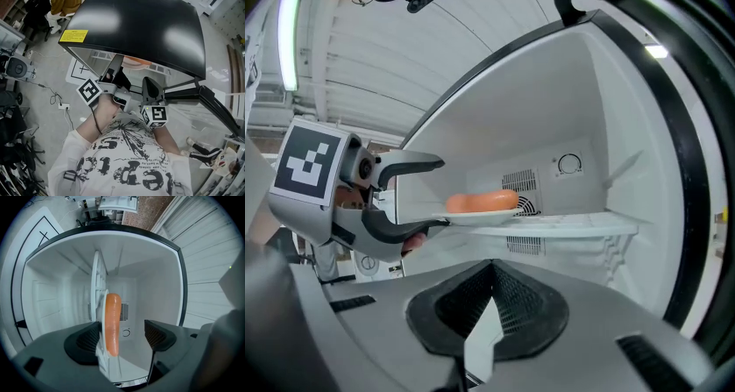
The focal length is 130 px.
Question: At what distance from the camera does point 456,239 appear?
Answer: 13.5 inches

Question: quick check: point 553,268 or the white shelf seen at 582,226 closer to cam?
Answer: The white shelf seen at 582,226

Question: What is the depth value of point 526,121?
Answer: 6.8 inches

